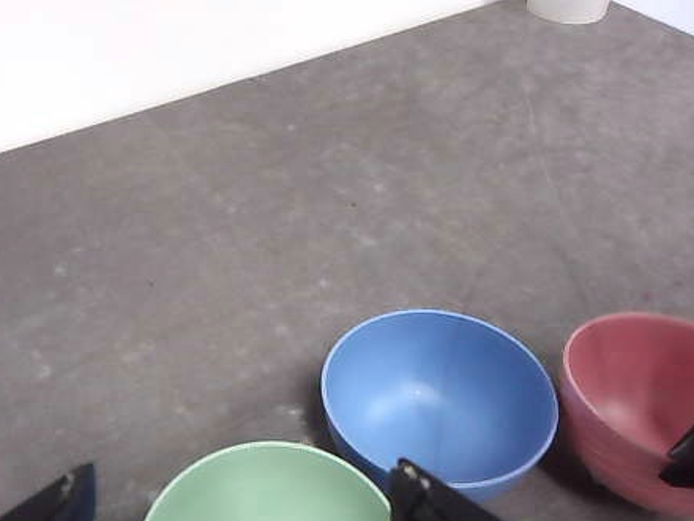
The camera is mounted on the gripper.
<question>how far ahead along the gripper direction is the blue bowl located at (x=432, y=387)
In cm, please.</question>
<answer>37 centimetres</answer>
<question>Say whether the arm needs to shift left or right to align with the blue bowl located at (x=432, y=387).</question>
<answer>right</answer>
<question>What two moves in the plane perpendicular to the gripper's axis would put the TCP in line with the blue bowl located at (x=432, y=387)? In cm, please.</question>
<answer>14 centimetres to the right / 15 centimetres down</answer>
